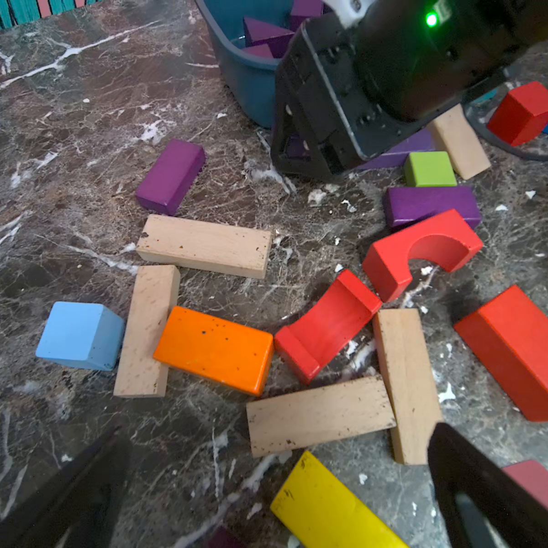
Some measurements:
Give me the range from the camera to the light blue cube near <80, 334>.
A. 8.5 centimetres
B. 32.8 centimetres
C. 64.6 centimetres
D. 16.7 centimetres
D
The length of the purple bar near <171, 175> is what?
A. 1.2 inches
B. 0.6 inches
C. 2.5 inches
C
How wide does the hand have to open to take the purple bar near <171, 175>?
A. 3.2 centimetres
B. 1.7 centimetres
A
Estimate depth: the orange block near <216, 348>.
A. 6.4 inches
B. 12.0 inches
A
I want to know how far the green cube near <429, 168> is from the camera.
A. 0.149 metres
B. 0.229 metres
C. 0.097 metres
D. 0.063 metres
B
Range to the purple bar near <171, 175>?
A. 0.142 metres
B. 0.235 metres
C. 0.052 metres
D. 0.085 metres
B
